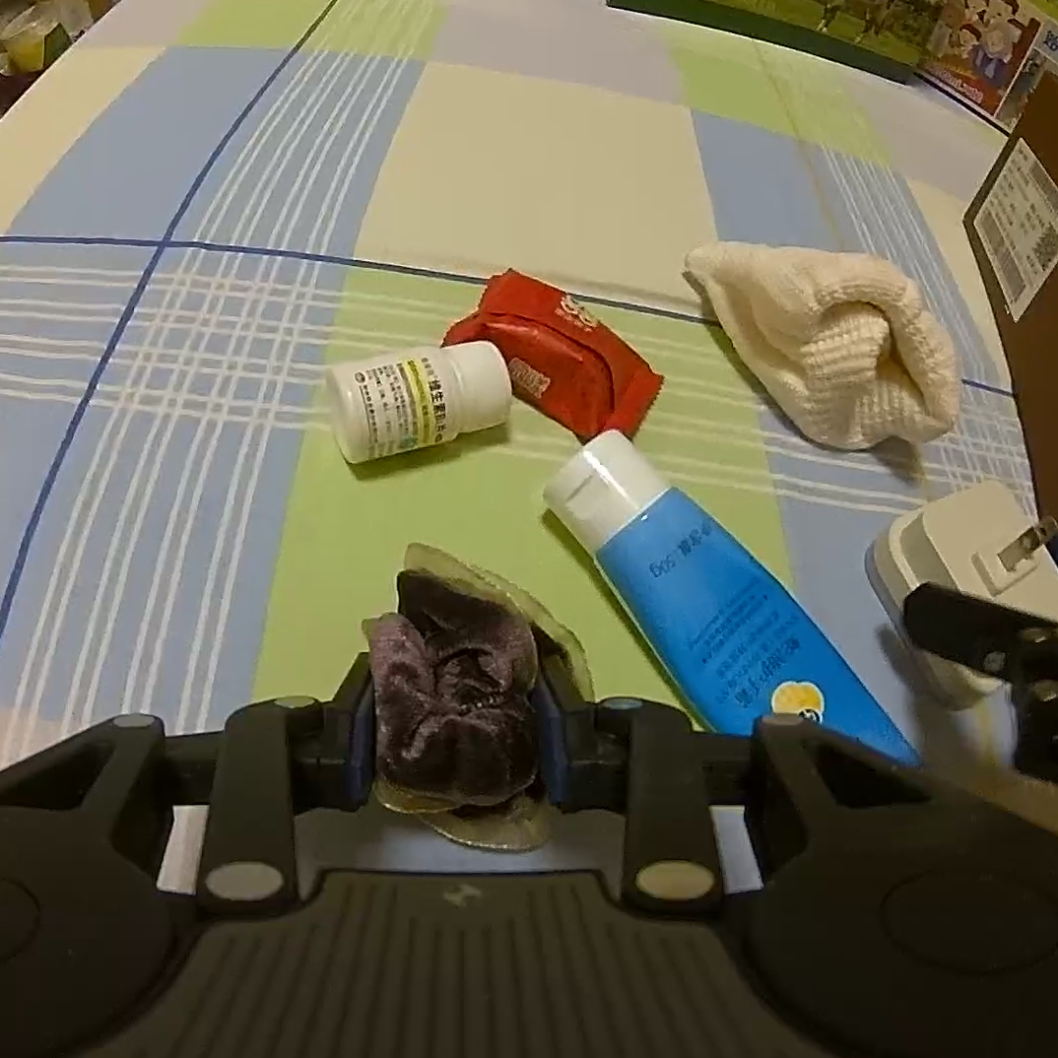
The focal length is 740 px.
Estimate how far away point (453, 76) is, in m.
0.339
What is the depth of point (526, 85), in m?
0.343
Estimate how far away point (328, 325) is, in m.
0.238
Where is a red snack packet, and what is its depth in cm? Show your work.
Pixel: (571, 365)
Edge pixels: (479, 301), (643, 416)
Size in pixels = √((643 - 479)² + (416 - 301)²) = 200 px
Physical size ≈ 6.3 cm
Depth = focal length · physical size / size in pixels = 740 · 6.3 / 200 = 23.3 cm
